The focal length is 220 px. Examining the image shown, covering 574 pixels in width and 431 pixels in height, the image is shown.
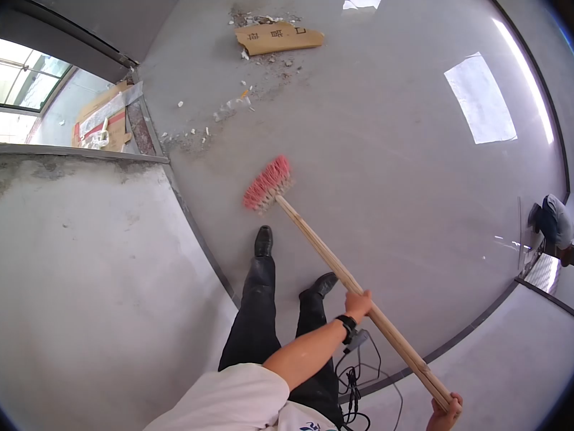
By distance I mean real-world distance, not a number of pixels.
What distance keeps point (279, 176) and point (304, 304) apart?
2.205 ft

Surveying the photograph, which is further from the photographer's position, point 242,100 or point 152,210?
point 242,100

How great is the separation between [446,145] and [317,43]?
119.0 cm

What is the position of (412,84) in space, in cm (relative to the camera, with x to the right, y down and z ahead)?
(93.8, -95.7, 122.4)

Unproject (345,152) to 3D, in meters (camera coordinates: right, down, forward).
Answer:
(0.313, -0.332, 1.108)

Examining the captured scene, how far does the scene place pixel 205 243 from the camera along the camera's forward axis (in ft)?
3.87

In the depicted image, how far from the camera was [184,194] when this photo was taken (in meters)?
1.16

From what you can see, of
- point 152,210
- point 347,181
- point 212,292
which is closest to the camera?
point 152,210

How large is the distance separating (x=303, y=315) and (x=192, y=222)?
77.2 centimetres

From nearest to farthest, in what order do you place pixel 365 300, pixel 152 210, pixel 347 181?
pixel 365 300 → pixel 152 210 → pixel 347 181

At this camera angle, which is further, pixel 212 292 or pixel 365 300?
pixel 212 292

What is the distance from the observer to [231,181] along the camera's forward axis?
1132 millimetres

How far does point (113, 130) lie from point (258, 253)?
1258 millimetres

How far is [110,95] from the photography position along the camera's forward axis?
1.01 meters

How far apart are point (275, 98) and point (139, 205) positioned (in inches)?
34.19

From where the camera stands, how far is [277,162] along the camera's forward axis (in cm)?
110.0

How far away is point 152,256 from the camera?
0.72 metres

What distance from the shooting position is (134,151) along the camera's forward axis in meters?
1.08

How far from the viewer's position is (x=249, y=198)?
1.12 metres

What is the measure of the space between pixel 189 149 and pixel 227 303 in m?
0.87

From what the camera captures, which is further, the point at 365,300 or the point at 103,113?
the point at 103,113

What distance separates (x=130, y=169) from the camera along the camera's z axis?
764mm

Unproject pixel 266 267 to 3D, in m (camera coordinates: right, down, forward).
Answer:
(-0.096, 0.244, 1.010)
